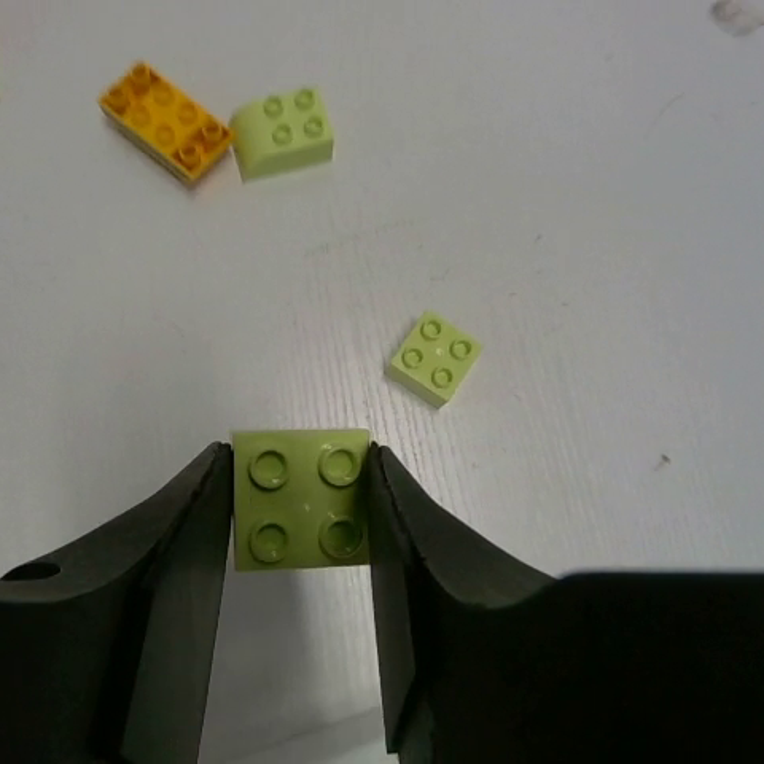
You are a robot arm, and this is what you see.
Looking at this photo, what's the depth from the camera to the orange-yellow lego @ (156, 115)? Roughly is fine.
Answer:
12 inches.
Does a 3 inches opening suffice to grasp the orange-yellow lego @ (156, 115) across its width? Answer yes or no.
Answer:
Yes.
